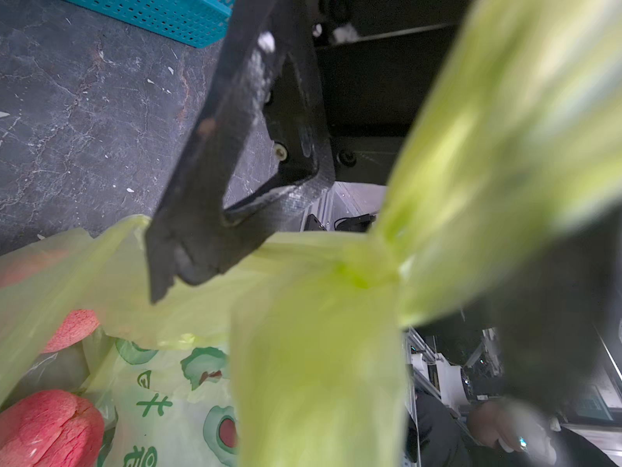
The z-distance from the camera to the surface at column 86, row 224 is 23.6 centimetres.
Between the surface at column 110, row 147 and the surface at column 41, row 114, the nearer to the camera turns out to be the surface at column 41, row 114.
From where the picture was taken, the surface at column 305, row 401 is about 6.7 centimetres away.
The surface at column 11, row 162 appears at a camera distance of 20.4 centimetres.
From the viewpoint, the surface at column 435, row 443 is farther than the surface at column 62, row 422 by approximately 62.5 centimetres.
